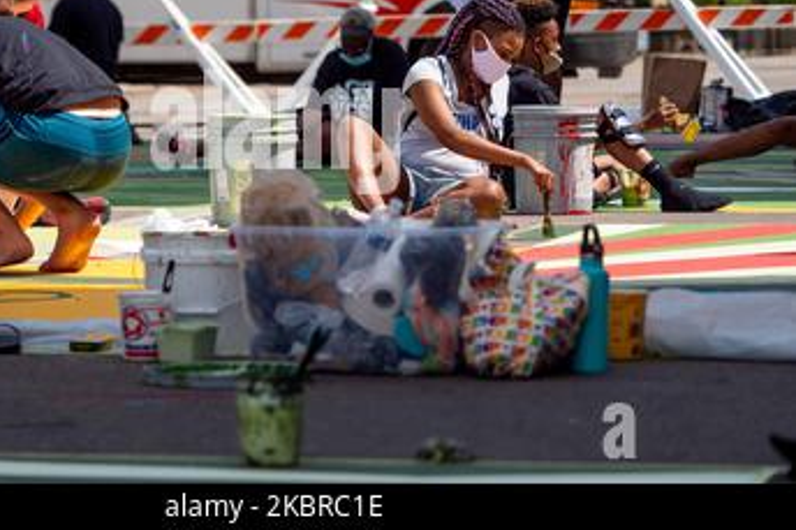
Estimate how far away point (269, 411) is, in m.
6.18
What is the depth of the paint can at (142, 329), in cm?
826.6
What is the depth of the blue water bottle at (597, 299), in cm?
783.6
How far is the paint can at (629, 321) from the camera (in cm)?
815.6
